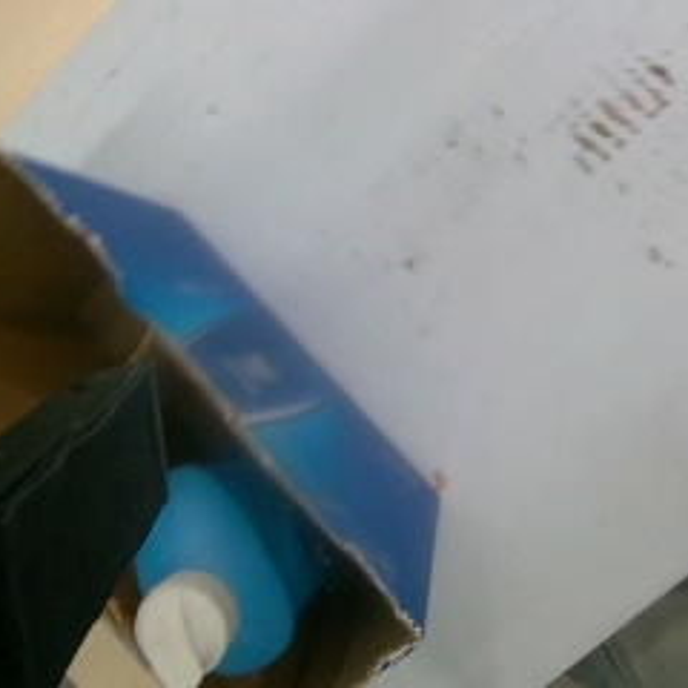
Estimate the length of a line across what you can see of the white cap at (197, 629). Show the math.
True span ≈ 3.3 cm
Edges: (136, 629), (233, 629)
Apparent span = 233 − 136 = 97 px
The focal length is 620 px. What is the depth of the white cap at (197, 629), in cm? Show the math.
Depth = focal length × true span / apparent span = 620 × 3.3 / 97 = 21.1 cm
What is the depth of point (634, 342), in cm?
37.1
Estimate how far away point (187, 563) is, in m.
0.227
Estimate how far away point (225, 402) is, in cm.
23.3
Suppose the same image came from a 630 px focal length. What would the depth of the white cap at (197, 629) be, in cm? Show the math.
Depth = focal length × true span / apparent span = 630 × 3.3 / 97 = 21.4 cm
